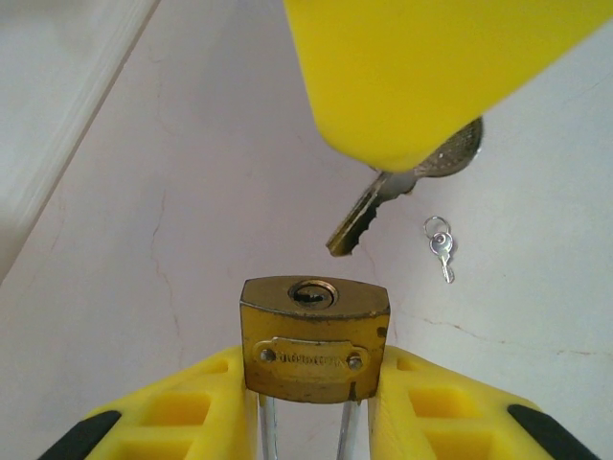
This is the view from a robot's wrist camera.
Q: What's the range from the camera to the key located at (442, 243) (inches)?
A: 8.9in.
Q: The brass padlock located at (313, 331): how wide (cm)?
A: 2.8cm.
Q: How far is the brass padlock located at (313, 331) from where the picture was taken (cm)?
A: 7.1cm.
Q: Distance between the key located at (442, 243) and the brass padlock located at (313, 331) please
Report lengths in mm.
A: 176mm.
